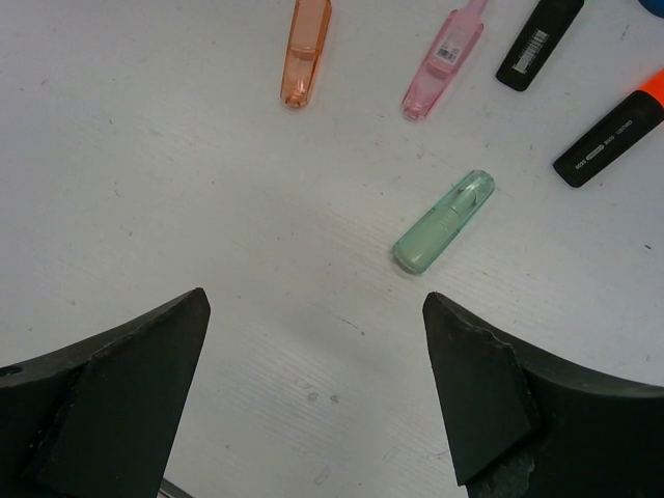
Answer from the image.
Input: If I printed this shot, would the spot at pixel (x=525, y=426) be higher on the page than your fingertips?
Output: No.
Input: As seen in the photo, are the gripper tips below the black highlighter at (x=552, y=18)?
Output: Yes.
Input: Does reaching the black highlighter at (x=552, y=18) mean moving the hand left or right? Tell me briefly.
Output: Hmm, right.
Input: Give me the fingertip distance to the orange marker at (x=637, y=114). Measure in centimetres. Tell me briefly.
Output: Approximately 26.3 cm.
